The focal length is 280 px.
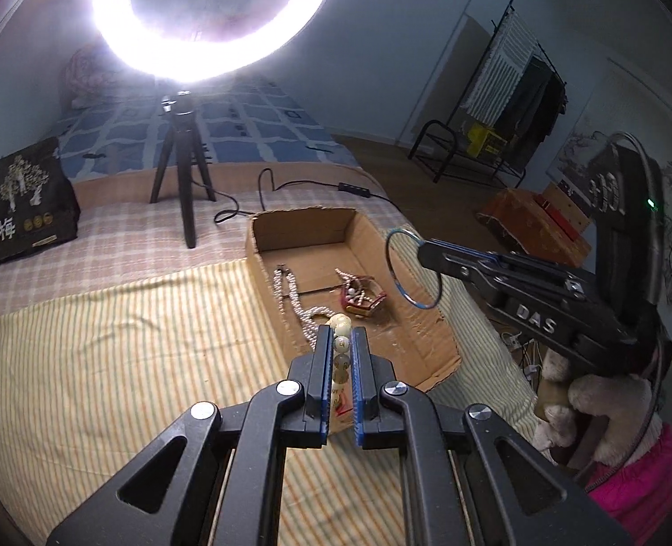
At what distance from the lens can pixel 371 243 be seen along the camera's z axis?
15.19 inches

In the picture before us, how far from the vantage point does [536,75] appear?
1.248 metres

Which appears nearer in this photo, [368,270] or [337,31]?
[368,270]

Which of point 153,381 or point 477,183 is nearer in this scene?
point 153,381

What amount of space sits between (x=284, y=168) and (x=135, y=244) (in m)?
0.347

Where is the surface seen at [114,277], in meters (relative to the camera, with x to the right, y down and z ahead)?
(-0.272, 0.008, 0.256)

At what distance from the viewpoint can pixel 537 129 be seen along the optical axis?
1599 millimetres

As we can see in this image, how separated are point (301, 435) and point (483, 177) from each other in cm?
299.2

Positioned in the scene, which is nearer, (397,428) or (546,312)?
(397,428)

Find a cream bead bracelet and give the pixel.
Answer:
[340, 340]

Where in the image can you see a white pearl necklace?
(289, 295)

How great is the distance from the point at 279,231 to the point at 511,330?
1.042 meters

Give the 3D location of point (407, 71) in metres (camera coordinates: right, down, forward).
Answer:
(0.508, -1.429, 1.519)

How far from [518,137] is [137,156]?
8.537 feet

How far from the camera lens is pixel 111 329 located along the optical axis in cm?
21.6

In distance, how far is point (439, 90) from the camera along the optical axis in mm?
1726

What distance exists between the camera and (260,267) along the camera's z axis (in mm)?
273

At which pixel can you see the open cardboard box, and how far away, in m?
[432,335], 0.316 m

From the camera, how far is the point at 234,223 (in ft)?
1.278

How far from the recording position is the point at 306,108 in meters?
1.520

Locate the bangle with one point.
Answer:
(410, 268)

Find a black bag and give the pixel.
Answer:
(21, 210)

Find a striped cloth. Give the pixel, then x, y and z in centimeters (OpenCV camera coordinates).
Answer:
[115,362], at (-22.2, 9.2, 20.0)
